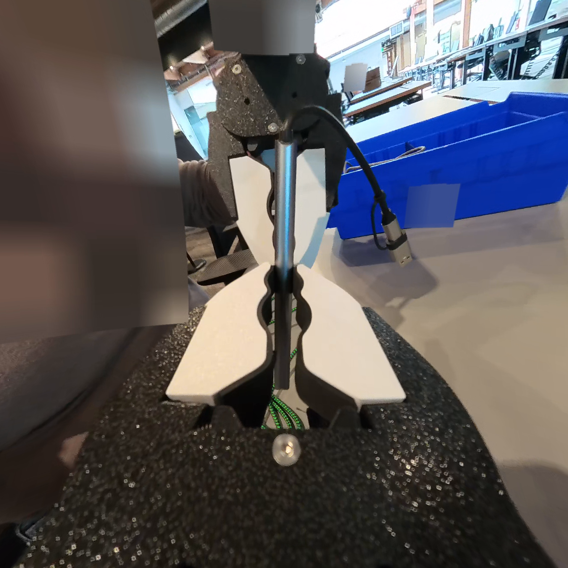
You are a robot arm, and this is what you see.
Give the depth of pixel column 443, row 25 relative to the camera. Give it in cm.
448.1 cm.
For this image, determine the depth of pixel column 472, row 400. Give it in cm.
I'd say 16.1 cm.
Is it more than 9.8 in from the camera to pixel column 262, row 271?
No.
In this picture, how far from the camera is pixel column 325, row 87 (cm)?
I'd estimate 14.9 cm.
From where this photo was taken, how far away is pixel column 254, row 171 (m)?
Maybe 0.162 m.
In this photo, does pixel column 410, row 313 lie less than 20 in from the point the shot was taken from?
Yes.
